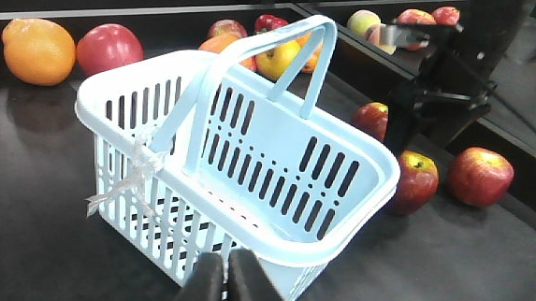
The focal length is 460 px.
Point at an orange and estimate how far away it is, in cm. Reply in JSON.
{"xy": [40, 50], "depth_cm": 63.1}
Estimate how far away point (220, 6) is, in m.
0.907
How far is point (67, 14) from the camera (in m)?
0.730
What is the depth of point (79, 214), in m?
0.500
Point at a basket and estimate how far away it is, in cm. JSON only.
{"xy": [246, 166], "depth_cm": 56.6}
